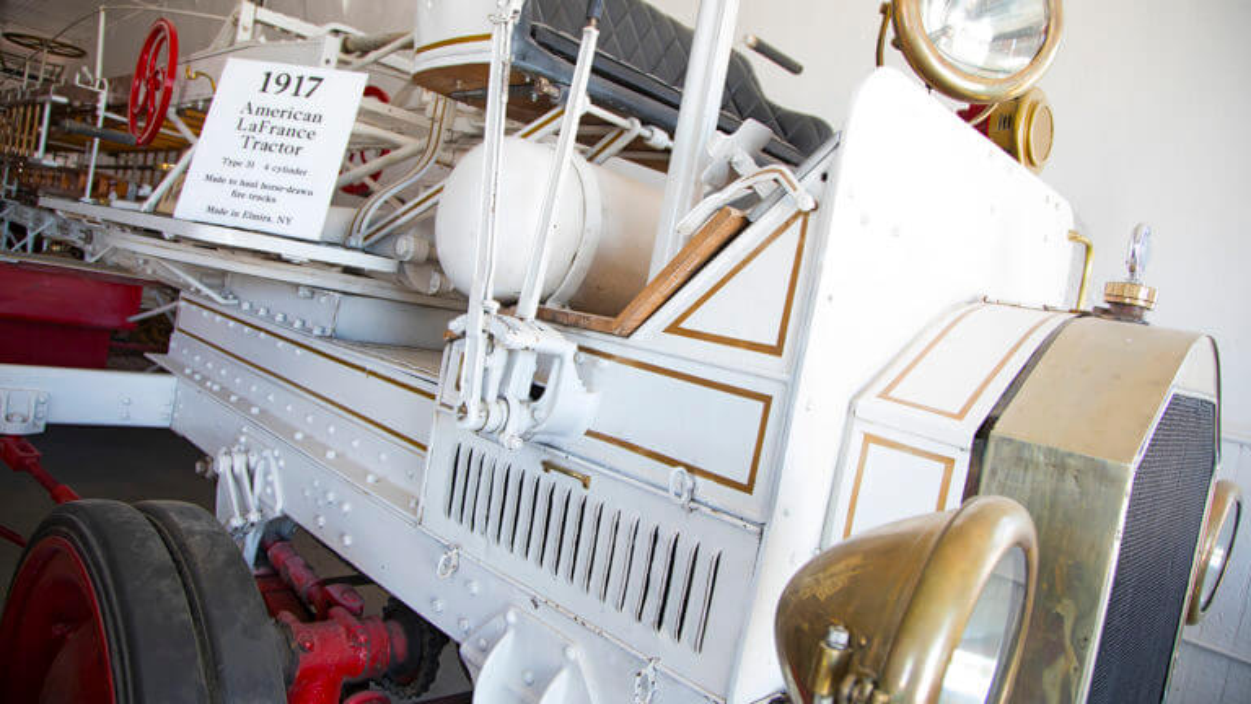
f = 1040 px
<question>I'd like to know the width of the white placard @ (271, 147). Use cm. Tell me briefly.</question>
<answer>30 cm or so.</answer>
